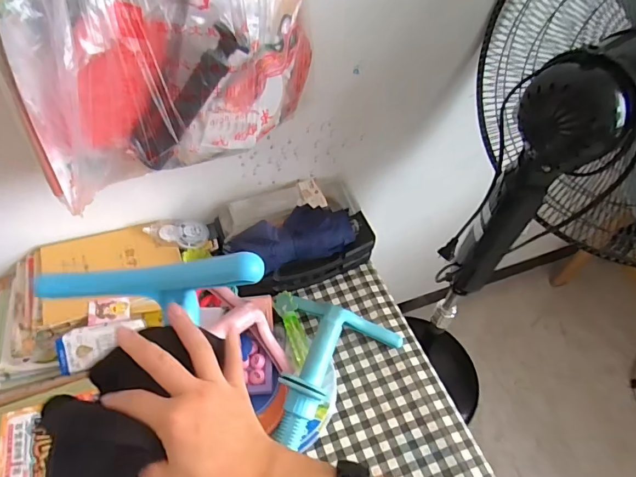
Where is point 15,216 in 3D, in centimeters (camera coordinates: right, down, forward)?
(-85.7, -6.3, 114.4)

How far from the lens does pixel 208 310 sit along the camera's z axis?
64.1cm

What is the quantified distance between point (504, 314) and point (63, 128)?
137.2 cm

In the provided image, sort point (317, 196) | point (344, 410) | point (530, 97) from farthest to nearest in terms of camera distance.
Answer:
point (317, 196), point (344, 410), point (530, 97)

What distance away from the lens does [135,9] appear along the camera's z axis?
42.0 cm

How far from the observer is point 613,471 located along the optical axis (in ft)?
4.000

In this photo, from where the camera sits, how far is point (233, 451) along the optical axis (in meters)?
0.271

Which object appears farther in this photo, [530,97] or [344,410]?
[344,410]

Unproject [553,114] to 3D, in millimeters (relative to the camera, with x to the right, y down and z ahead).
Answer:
(241, -128, 450)

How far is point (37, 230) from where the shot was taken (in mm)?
1154

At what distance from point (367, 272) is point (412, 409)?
0.810 feet

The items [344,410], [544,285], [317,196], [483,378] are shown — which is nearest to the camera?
[344,410]

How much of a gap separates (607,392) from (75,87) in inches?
59.87

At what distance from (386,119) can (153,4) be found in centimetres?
44.9

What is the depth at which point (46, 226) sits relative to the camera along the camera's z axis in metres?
1.163

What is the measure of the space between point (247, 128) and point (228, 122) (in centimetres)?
3.0

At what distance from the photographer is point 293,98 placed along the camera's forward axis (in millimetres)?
610

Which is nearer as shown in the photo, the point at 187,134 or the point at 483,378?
the point at 187,134

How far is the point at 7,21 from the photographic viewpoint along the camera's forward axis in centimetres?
33.9

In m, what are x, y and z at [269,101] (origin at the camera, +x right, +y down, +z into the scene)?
(-0.067, -0.186, 0.571)

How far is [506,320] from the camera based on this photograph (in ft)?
4.647

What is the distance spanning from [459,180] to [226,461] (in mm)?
946
